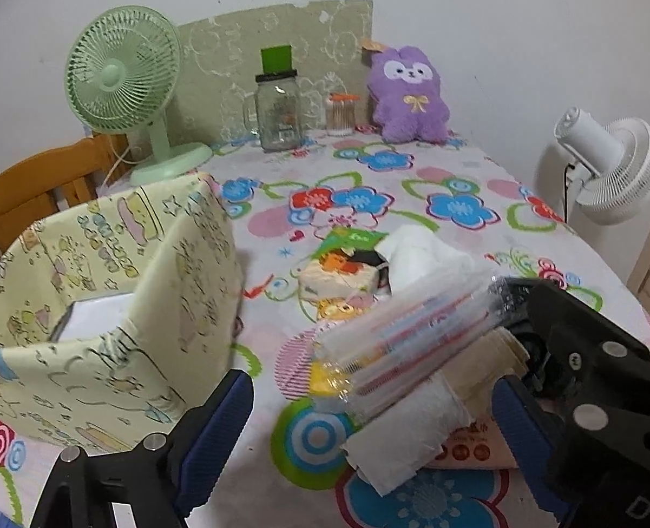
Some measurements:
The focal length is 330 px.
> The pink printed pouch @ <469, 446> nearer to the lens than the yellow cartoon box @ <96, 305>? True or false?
True
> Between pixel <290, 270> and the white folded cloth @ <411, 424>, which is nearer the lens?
The white folded cloth @ <411, 424>
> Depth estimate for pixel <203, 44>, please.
Around 0.542 m
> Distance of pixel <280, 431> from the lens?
Around 0.164 m
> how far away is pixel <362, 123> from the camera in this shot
Around 0.660 m
